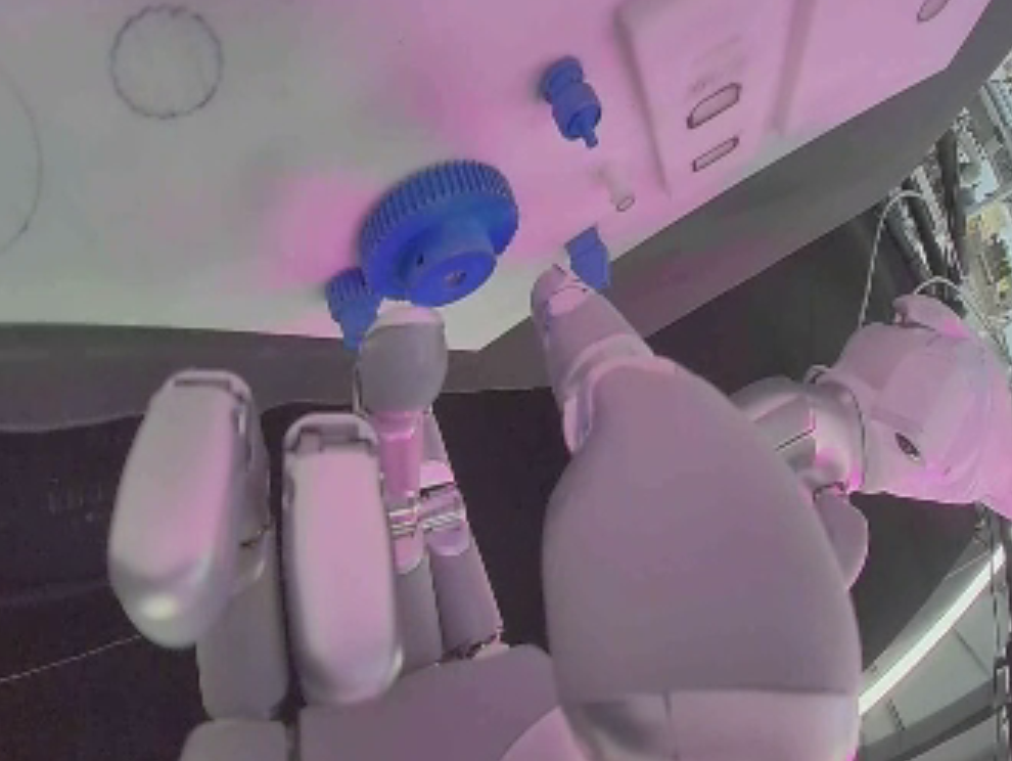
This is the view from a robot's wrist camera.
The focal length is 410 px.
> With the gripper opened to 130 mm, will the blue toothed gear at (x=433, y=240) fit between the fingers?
yes
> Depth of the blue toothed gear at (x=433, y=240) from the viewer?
5.3 in
